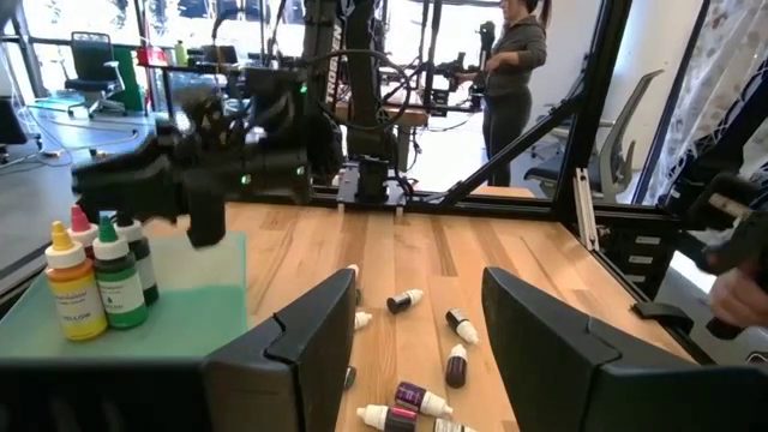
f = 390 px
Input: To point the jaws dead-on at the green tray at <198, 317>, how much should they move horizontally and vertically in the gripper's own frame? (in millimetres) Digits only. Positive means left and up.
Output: 214, -186
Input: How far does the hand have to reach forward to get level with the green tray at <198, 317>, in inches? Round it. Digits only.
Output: 10
